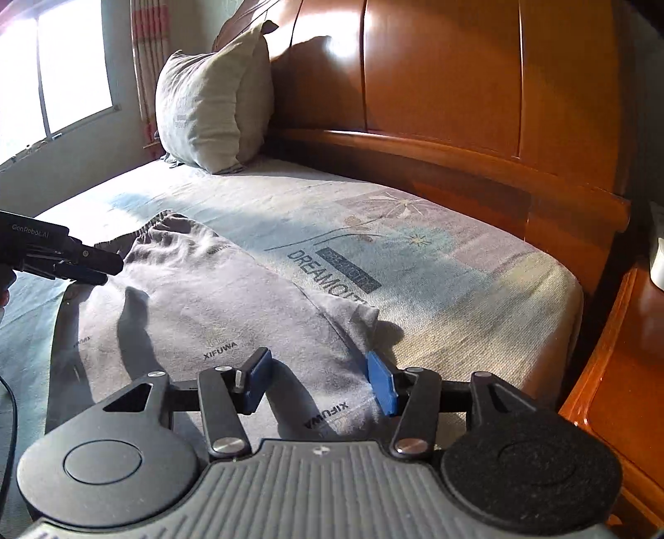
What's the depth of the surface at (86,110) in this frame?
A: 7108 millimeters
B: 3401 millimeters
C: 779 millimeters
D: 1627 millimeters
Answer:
D: 1627 millimeters
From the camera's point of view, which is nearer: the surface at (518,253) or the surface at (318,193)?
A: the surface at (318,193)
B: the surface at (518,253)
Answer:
B: the surface at (518,253)
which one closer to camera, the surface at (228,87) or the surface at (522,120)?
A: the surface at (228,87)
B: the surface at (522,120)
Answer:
B: the surface at (522,120)
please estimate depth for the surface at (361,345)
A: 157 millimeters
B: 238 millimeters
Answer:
A: 157 millimeters
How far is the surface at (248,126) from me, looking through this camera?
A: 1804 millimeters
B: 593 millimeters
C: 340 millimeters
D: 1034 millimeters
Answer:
B: 593 millimeters
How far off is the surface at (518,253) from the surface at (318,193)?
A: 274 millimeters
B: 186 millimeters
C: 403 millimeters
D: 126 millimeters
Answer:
A: 274 millimeters
